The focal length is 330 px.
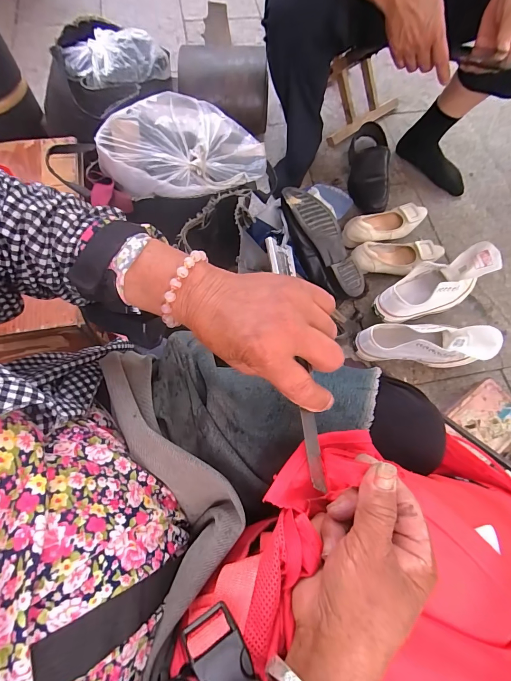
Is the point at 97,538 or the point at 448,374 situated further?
the point at 448,374

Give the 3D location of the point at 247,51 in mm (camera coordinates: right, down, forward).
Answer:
(-20, -745, 855)

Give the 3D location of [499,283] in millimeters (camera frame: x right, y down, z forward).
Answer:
(614, -144, 834)

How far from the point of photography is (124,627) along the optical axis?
7.85 inches

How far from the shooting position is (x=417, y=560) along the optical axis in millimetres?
196

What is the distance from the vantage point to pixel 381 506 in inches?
7.95

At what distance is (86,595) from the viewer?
19.0 centimetres

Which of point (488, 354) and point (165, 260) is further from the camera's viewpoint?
point (488, 354)

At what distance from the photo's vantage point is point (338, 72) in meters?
0.90

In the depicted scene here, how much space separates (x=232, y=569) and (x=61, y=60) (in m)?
0.91

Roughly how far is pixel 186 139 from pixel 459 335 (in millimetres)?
680

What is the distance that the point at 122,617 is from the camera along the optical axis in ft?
0.66

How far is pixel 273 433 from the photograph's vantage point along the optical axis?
0.950 ft

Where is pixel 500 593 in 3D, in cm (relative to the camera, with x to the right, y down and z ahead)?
(18.2, 18.8, 24.7)

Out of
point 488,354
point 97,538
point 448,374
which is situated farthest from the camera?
point 448,374

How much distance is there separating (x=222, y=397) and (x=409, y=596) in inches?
7.25

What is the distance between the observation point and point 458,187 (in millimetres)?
911

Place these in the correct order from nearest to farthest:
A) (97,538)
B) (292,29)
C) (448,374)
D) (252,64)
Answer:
(97,538)
(292,29)
(448,374)
(252,64)

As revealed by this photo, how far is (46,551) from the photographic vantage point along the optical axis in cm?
18.8

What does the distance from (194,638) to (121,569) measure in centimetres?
6.0

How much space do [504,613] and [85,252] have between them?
41.0 cm

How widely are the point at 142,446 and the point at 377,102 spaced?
116.4 centimetres

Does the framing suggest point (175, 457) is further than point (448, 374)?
No
